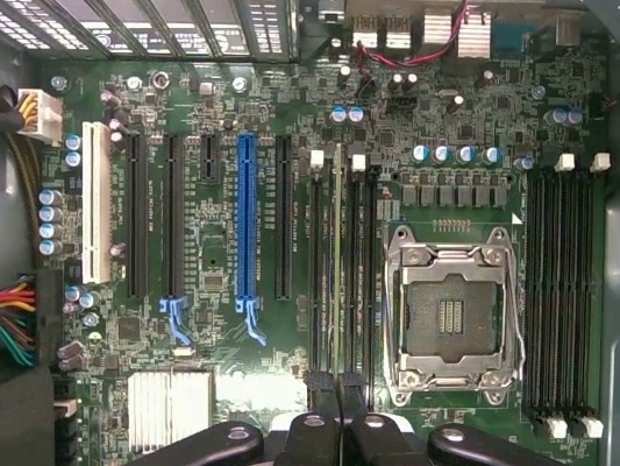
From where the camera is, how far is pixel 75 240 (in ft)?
0.850

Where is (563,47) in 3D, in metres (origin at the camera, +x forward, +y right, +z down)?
(0.243, 0.135, -0.099)

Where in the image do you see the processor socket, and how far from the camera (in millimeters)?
(454,313), 261 millimeters

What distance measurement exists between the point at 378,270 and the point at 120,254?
0.146 m

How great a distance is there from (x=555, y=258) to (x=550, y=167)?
52 millimetres

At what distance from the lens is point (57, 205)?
0.846 feet

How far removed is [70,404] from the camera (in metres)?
0.254

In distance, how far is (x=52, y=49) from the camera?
245 mm

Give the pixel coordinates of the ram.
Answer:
(339, 262)

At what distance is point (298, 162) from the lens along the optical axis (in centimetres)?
26.1

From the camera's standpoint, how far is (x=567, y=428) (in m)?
0.249

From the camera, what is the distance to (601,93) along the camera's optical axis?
10.42 inches

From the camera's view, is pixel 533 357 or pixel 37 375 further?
pixel 533 357

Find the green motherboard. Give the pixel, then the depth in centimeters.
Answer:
(235, 190), 26.1 centimeters

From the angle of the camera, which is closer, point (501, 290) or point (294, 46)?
point (294, 46)

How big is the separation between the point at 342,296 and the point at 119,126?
0.507 feet

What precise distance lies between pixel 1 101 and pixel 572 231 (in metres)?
0.310

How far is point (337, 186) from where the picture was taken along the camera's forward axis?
0.254 metres

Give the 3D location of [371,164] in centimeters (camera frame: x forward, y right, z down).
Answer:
(24.6, 3.3, -3.6)
